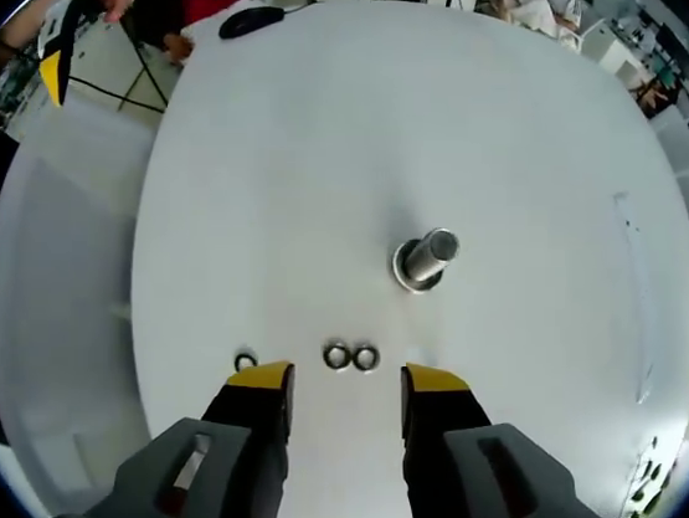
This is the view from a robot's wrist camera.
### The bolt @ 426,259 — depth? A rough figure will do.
About 13 cm.

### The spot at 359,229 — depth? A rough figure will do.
About 19 cm.

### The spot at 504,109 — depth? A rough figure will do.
About 23 cm.

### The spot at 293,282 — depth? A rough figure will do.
About 18 cm.

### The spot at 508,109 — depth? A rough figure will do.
About 23 cm.

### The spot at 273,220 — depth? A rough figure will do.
About 20 cm.

